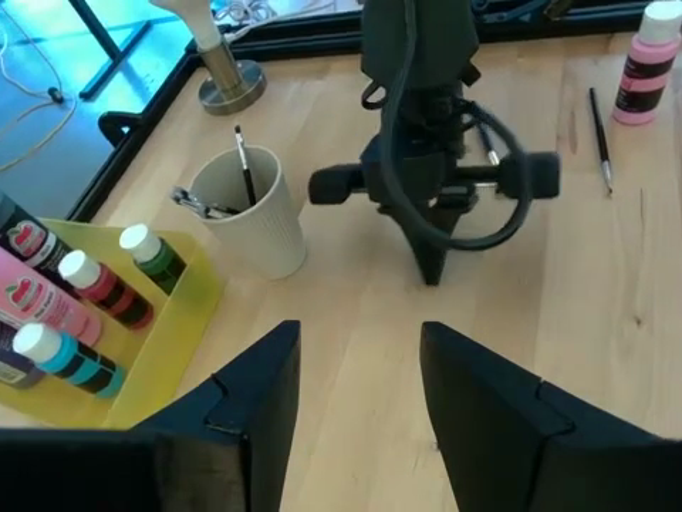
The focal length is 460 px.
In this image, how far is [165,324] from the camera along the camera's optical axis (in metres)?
0.368

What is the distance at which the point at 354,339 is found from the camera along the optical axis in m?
0.384

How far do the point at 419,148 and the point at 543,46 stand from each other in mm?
341

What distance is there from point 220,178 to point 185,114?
12.24 inches

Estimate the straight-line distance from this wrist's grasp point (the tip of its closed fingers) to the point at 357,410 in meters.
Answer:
0.259

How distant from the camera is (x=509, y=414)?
0.067 metres

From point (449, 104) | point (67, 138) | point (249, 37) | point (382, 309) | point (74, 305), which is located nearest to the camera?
point (449, 104)

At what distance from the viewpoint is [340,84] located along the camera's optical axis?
594mm

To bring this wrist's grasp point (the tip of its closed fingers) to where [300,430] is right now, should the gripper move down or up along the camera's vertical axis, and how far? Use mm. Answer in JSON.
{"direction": "down", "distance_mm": 114}

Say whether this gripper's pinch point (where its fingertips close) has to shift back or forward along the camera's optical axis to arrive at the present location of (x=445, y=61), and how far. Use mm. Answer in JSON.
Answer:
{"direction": "forward", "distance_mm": 148}

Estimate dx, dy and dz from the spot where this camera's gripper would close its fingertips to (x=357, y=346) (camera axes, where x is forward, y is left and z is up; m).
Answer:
(0.270, -0.009, -0.054)

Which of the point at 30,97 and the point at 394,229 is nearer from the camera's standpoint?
the point at 394,229

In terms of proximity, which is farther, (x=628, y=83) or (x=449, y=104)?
(x=628, y=83)

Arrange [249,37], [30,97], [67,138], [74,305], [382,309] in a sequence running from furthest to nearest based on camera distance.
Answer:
[30,97]
[67,138]
[249,37]
[74,305]
[382,309]

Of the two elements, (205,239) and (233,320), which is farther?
(205,239)

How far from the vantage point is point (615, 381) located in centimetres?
31.7

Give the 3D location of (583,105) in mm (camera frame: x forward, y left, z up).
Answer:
(467, -239, 148)

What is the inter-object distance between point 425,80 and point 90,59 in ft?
11.208

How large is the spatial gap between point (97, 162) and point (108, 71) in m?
0.889

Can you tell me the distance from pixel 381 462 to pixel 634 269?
0.239 m

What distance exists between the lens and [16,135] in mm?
2624

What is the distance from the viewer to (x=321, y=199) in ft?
1.237

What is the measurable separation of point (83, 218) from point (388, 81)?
0.461 metres

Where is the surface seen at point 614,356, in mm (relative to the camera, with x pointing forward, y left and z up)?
(327, -189, -70)

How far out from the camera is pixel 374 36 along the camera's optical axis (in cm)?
25.9

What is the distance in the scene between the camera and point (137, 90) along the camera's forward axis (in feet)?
8.371

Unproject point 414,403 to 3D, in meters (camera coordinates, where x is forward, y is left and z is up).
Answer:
(0.342, -0.053, -0.109)
